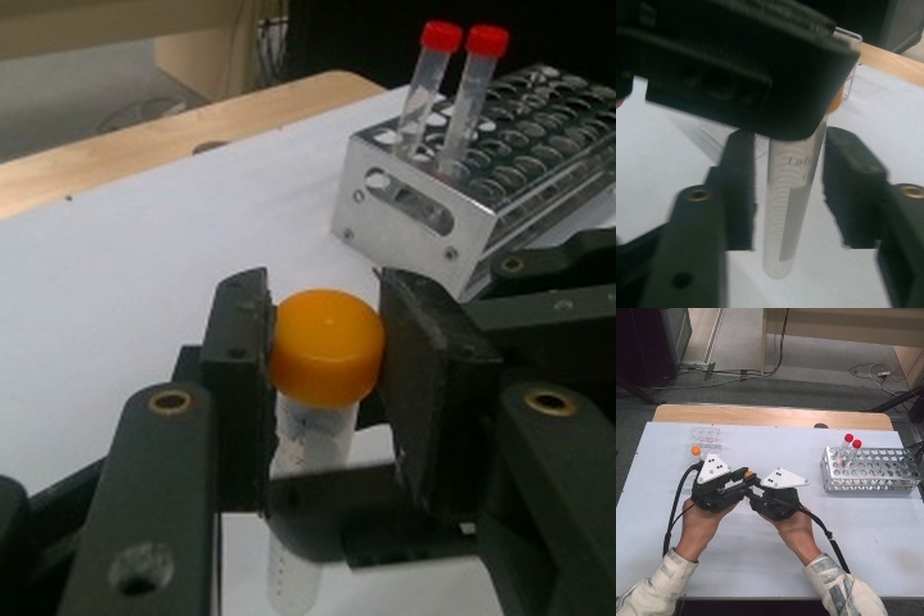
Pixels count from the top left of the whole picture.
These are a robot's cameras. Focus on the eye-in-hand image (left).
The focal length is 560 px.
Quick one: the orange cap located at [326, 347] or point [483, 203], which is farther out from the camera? Between point [483, 203] and the orange cap located at [326, 347], the one lying at greater depth is point [483, 203].
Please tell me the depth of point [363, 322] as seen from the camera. From the viewpoint of this photo, point [363, 322] is 3.9 inches away.
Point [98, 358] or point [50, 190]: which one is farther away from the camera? As for point [98, 358] and point [50, 190], the farther away is point [50, 190].
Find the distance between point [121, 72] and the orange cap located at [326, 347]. The vector from point [121, 72] to the orange cap located at [326, 347] has a length of 92.1 inches.
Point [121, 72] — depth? From the lens, point [121, 72] is about 83.4 inches away.
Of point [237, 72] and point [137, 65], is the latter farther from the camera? Yep
